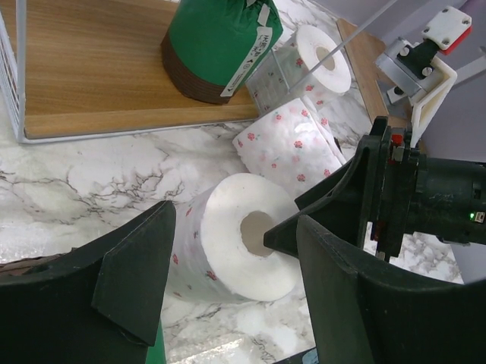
Input: In 3D, how far are the fingertips from the green-wrapped roll located at column 216, row 39 (cm)?
Output: Close to 23.7 cm.
Input: Find: distance between gripper tips and the white speckled roll located at column 222, row 263. Measure in cm.
Output: 7.8 cm.
